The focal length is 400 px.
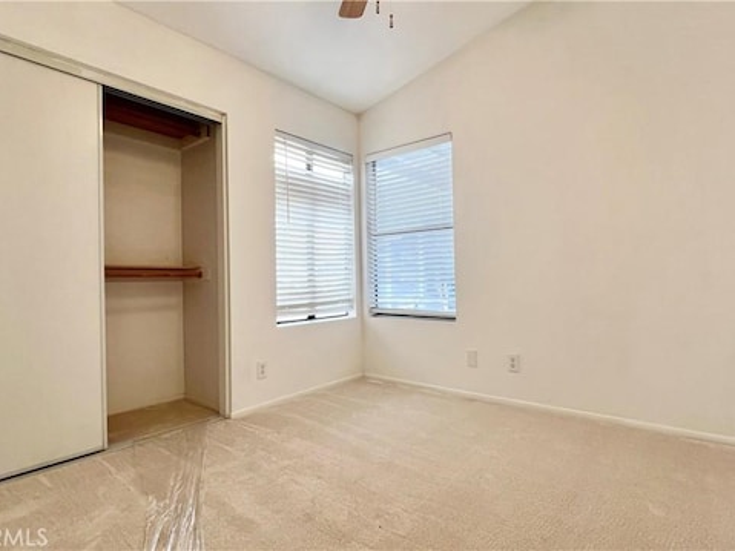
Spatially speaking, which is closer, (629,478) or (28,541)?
(28,541)

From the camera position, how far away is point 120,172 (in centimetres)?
298

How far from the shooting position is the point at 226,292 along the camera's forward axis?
283cm

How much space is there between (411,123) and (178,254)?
7.43 feet

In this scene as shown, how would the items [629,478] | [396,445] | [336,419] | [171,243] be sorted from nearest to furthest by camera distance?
[629,478], [396,445], [336,419], [171,243]

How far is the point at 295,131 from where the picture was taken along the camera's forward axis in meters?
3.30

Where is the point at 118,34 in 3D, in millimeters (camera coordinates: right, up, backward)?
(-1430, 1387, -2310)

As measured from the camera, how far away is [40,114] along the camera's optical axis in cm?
206

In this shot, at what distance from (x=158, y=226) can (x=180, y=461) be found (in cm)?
186

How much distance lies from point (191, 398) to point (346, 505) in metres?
2.04

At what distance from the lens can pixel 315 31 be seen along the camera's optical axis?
277 centimetres

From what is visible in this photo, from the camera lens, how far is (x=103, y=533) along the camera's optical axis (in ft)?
4.96

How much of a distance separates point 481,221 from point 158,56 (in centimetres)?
246

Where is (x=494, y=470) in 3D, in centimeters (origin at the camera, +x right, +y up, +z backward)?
(62, -95, -197)

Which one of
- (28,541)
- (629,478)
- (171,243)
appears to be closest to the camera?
(28,541)

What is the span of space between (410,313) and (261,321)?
1307 mm

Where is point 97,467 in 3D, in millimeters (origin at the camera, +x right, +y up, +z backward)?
(-1381, -981, -2052)

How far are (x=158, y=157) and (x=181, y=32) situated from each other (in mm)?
982

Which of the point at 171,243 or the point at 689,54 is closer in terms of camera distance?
the point at 689,54

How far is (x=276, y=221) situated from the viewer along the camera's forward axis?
10.4 ft

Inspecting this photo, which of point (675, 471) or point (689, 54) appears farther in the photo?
point (689, 54)

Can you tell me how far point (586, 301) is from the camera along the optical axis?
8.82ft

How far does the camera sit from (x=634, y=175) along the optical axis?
2.51 meters
